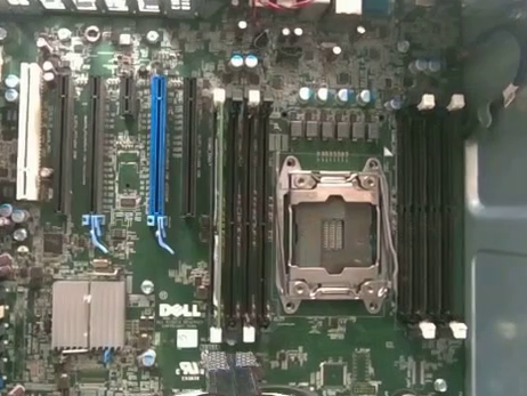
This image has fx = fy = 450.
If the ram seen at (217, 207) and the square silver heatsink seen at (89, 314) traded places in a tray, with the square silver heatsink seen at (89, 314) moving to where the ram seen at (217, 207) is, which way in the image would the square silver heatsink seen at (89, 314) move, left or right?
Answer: right
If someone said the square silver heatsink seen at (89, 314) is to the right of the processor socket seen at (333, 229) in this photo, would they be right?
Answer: no
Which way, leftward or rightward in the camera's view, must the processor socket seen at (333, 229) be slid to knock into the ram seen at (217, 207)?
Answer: leftward
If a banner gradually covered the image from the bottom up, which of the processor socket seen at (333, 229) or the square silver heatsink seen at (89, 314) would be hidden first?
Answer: the square silver heatsink
